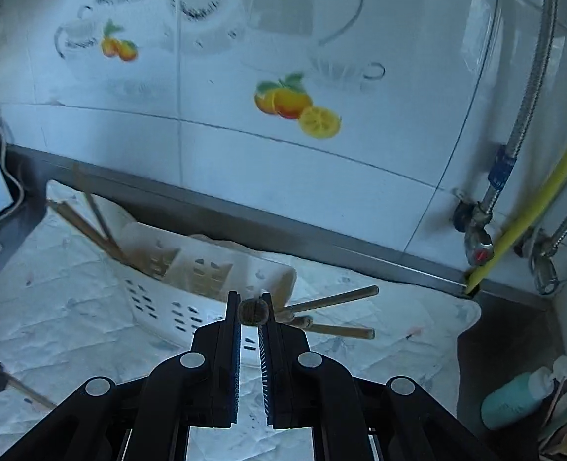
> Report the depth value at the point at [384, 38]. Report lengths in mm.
242
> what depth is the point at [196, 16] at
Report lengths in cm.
26.3
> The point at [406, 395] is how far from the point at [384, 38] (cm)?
29.6
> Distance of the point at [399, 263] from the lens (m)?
0.390
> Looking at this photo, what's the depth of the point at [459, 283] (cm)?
37.7
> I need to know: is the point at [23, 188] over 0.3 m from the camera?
Yep.
